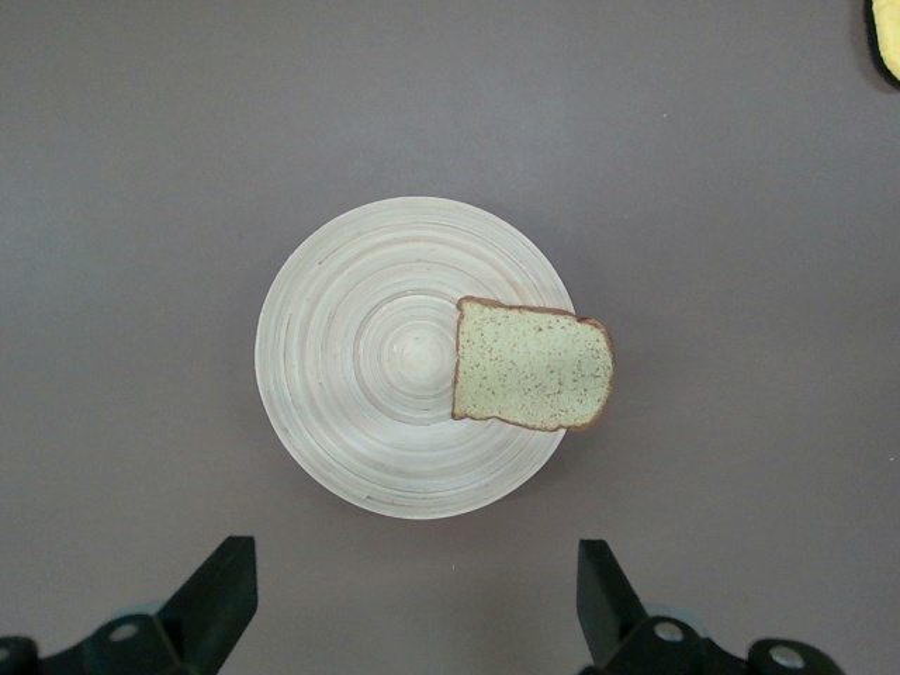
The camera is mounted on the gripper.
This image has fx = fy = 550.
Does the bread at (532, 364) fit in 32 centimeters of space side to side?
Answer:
Yep
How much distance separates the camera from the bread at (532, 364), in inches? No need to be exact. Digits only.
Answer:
19
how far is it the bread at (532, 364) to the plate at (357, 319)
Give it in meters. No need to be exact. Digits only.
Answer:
0.17
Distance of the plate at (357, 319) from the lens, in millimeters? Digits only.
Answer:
518
